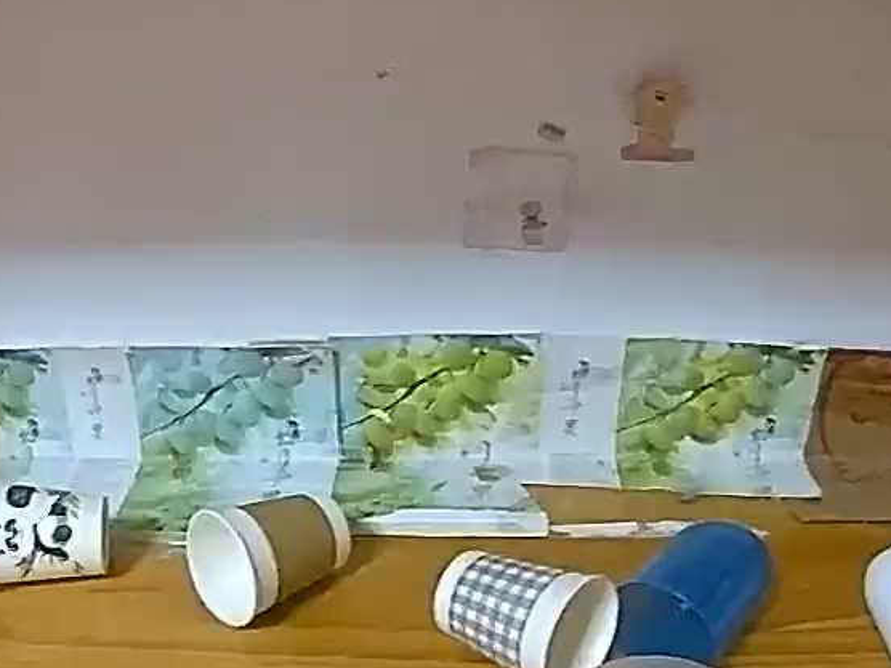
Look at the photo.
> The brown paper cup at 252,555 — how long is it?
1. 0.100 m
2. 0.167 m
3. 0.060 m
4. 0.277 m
1
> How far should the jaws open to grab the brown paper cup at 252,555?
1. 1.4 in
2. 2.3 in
2
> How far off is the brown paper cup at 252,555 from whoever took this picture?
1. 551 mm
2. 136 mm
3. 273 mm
1
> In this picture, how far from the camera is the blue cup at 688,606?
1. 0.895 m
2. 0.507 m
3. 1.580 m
2
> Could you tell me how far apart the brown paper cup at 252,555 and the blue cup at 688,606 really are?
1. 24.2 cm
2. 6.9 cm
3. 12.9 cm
1
